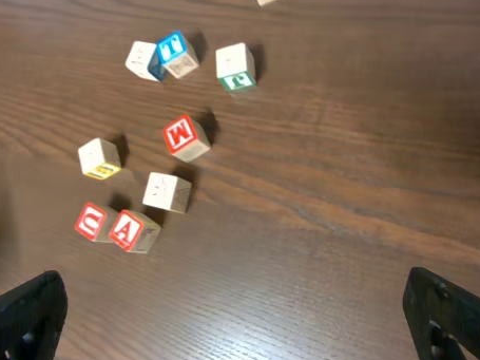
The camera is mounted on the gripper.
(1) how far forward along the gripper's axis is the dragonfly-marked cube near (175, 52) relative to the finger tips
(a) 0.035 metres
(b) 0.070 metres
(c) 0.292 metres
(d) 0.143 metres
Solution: c
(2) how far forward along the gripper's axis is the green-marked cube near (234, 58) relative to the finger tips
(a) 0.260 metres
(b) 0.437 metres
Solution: a
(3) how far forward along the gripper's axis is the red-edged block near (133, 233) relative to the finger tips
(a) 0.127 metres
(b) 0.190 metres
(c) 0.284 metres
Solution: b
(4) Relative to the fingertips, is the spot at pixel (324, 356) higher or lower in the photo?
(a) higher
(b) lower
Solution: b
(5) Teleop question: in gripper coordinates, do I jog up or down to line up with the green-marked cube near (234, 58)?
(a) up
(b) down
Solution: a
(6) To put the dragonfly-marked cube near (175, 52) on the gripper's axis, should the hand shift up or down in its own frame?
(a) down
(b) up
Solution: b
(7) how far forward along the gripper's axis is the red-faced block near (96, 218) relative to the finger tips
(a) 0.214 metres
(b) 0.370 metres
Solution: a
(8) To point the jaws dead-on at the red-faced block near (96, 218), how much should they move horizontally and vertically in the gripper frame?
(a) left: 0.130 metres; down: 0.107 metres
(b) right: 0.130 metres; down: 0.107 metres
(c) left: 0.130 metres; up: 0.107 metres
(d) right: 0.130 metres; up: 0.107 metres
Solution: a
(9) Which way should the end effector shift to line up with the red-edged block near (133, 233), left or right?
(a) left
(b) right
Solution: a
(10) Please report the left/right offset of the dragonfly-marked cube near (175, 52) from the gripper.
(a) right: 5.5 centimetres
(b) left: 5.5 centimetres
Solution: b
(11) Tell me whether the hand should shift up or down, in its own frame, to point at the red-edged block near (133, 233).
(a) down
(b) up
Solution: a
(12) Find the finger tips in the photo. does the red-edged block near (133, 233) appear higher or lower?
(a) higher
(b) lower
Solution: a
